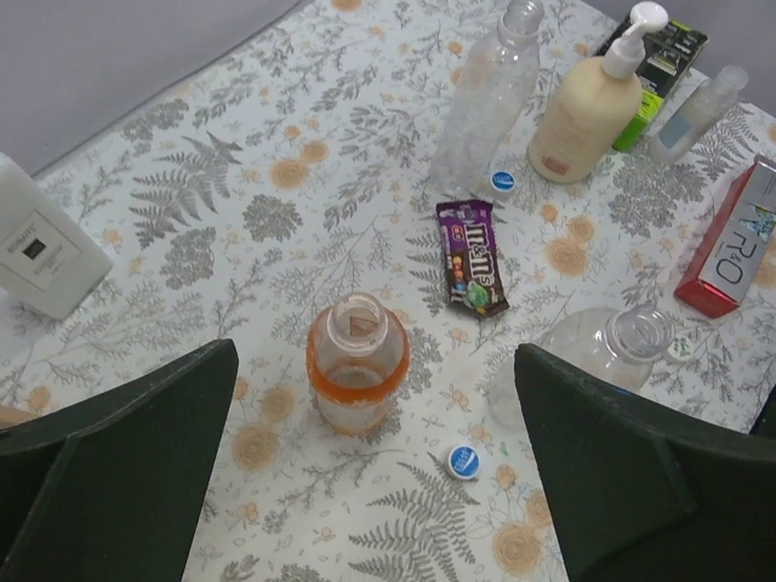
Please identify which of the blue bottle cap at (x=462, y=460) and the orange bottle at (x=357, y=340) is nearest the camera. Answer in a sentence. Comparing how far the blue bottle cap at (x=462, y=460) and the orange bottle at (x=357, y=340) are from the camera, the nearer is the orange bottle.
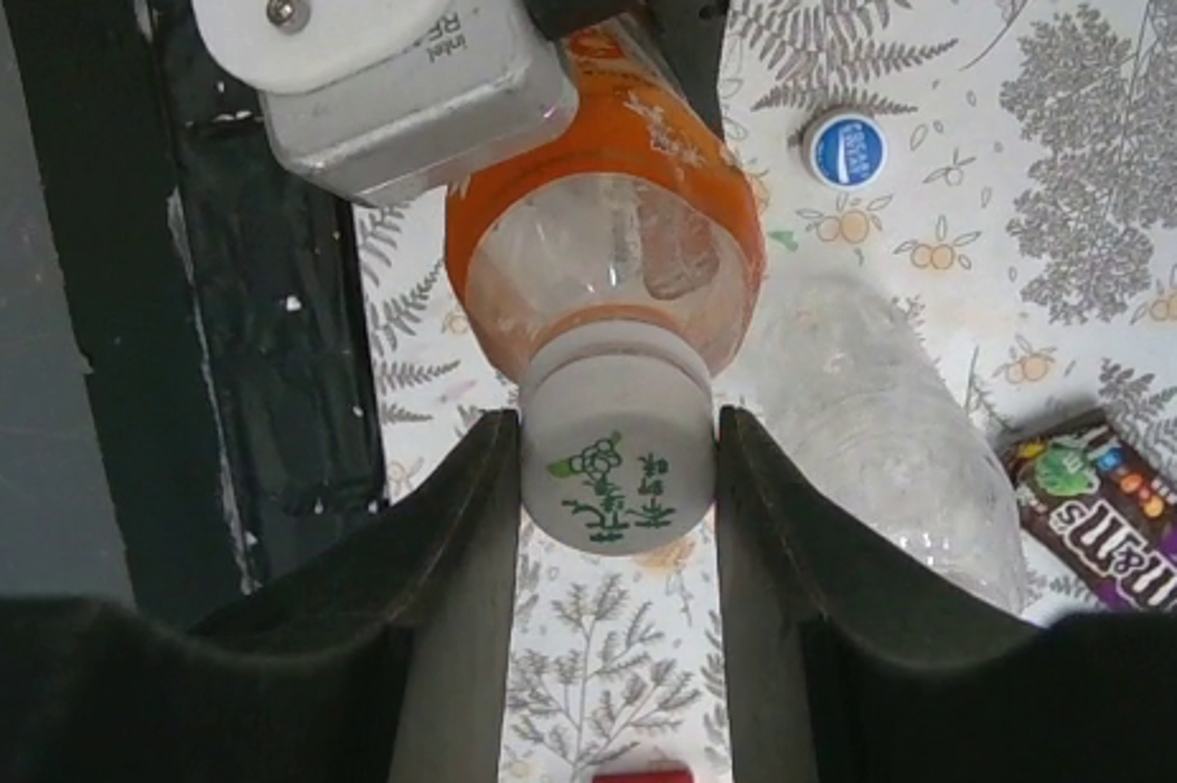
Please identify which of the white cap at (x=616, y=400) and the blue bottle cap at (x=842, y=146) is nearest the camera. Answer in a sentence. Comparing how far the white cap at (x=616, y=400) and the blue bottle cap at (x=842, y=146) are from the camera, the nearer is the white cap.
